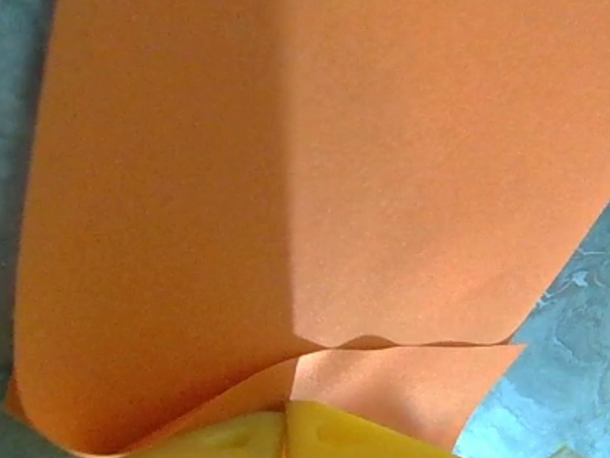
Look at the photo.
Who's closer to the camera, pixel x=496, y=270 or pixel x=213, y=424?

pixel x=213, y=424

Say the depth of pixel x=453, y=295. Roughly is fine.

11 centimeters

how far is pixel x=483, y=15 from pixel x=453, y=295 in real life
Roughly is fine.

5 centimeters

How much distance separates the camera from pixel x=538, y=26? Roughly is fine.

8 centimeters

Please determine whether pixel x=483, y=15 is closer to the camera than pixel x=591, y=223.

yes

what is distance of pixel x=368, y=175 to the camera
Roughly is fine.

8 centimeters

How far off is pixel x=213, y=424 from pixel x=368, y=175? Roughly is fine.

4 centimeters

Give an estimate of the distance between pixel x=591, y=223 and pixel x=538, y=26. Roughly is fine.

6 centimeters

